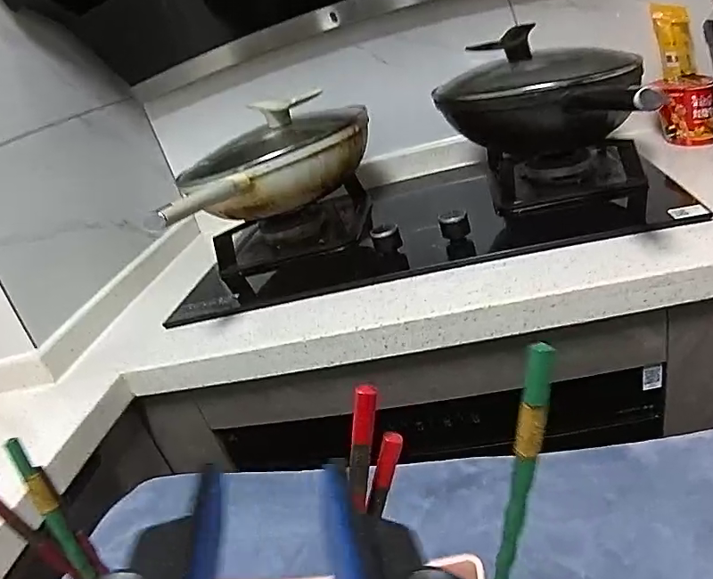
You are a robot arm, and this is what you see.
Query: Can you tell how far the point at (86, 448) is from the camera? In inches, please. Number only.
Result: 22.8
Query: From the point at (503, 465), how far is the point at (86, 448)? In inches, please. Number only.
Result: 18.4
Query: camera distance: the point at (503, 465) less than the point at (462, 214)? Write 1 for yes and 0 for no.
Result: 1
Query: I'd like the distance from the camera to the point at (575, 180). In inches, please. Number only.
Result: 29.5
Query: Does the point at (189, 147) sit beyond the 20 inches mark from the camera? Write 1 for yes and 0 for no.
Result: 1
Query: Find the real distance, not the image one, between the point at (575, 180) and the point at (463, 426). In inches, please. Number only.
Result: 15.2
